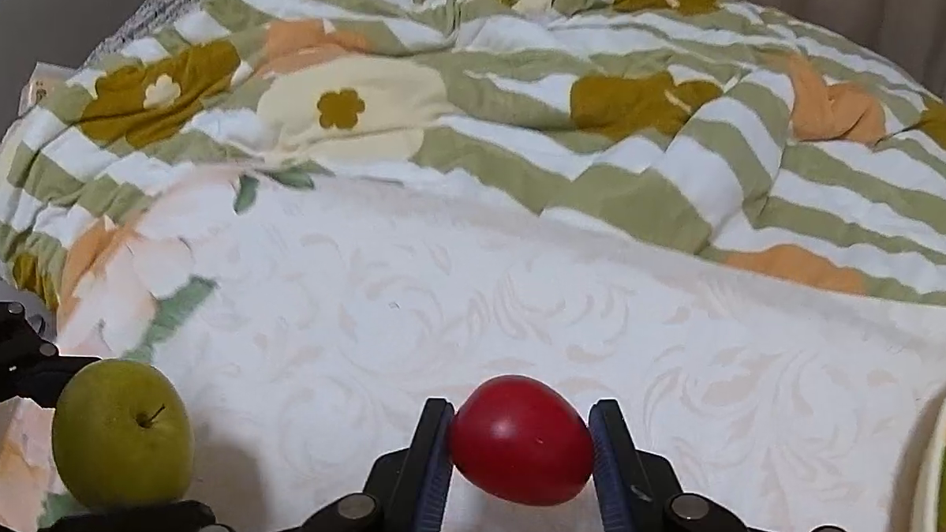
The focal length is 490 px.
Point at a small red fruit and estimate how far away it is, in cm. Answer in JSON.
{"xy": [518, 440], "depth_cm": 10.4}
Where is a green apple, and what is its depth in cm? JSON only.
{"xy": [120, 422], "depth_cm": 9.8}
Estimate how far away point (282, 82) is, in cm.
59.6
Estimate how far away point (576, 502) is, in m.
0.17
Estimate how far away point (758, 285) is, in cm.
22.8
